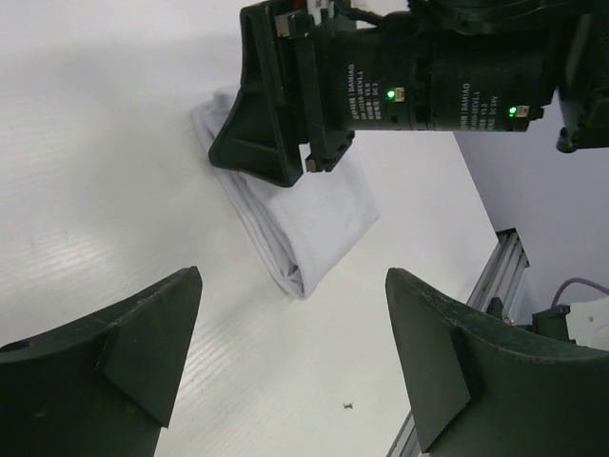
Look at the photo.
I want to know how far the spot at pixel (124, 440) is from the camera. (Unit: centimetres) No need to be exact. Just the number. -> 9
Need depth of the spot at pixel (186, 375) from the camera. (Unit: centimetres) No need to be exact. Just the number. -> 24
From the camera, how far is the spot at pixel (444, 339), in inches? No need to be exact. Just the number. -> 4
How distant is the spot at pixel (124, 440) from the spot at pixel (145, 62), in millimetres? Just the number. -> 265
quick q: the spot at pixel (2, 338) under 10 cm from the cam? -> nope
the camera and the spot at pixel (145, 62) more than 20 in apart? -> nope
